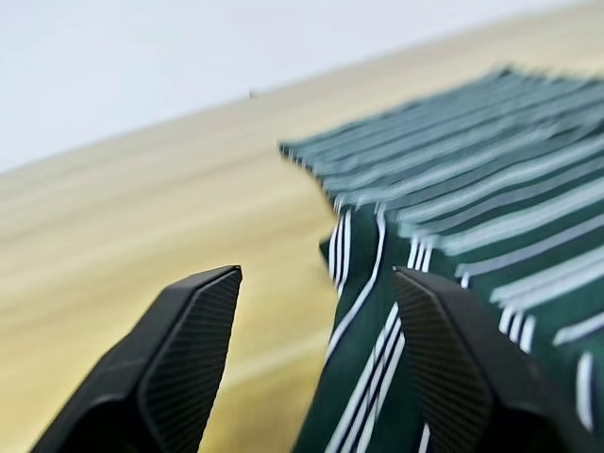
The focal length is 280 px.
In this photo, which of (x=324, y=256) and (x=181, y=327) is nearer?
(x=181, y=327)

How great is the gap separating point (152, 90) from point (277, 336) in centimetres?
59.1

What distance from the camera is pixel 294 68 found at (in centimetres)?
57.7

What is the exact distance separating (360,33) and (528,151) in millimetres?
498

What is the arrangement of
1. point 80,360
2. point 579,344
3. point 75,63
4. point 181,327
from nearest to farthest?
point 181,327, point 579,344, point 80,360, point 75,63

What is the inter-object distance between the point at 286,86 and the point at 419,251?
53.8cm

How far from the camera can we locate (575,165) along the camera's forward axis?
0.20 m

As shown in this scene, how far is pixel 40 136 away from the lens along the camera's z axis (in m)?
0.54

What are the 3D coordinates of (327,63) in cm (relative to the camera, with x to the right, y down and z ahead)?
(4.3, -37.1, 58.4)

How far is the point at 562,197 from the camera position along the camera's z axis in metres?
0.18

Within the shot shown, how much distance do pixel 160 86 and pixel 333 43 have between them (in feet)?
1.13

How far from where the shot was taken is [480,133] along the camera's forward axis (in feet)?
0.86

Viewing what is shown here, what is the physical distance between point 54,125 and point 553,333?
0.76 meters

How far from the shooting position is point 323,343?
137mm

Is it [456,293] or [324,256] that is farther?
[324,256]

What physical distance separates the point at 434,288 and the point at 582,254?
0.14 m

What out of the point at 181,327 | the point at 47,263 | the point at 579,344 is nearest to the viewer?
the point at 181,327

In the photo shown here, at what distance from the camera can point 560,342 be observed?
0.12 m

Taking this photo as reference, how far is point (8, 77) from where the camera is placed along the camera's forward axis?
18.64 inches

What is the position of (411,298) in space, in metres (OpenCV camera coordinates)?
(0.030, 0.015, 0.083)

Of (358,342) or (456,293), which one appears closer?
(456,293)

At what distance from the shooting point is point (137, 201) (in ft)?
1.08

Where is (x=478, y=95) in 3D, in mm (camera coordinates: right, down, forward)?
(196, -172, 328)
